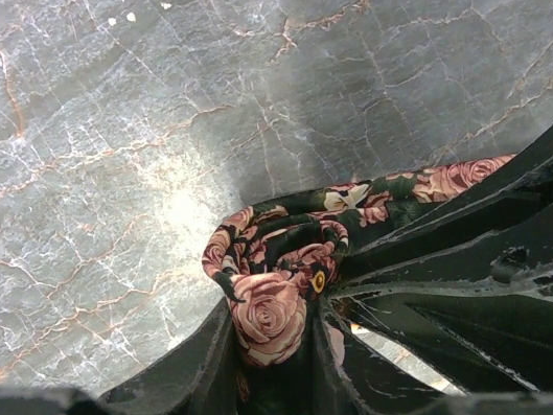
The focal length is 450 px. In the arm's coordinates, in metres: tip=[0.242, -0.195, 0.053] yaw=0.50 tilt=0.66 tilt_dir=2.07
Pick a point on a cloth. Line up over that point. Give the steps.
Cloth: at (280, 246)
Going straight down, the gripper lands at: (274, 306)
Gap right in the image ≈ 0.003 m
Gap up in the image ≈ 0.016 m
Image right, in the arm's axes = (cos(yaw), sin(yaw)) = (cos(0.50), sin(0.50)) = (0.878, 0.479)
Image up, in the arm's axes = (-sin(yaw), cos(yaw)) = (-0.479, 0.878)
Move = gap right × image right + gap up × image up = 0.003 × (0.878, 0.479) + 0.016 × (-0.479, 0.878) = (-0.005, 0.015) m
Target = tip + move = (0.242, -0.195) + (-0.005, 0.015) = (0.237, -0.180) m
Distance to move = √((-0.005)² + 0.015²) = 0.016 m
Lined up before moving (within 0.02 m)? 0.016 < 0.02, so yes
